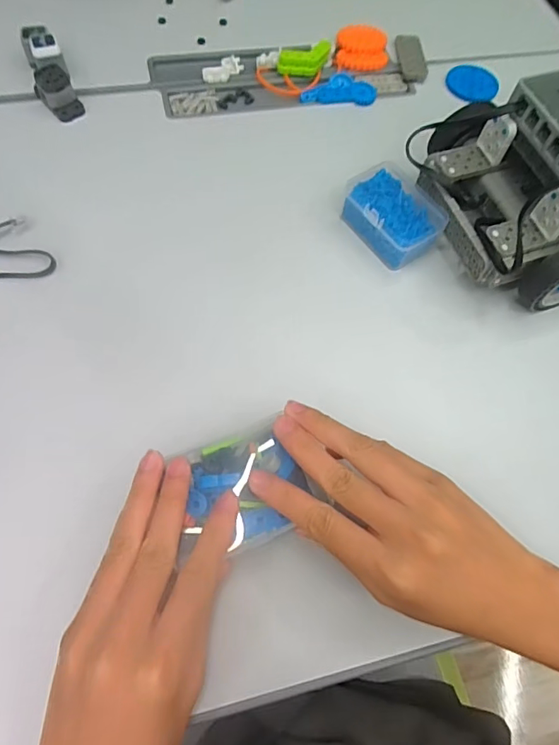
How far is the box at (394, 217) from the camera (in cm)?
39.2
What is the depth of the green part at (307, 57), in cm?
47.0
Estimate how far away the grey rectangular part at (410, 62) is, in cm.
49.0
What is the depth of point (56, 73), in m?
0.41
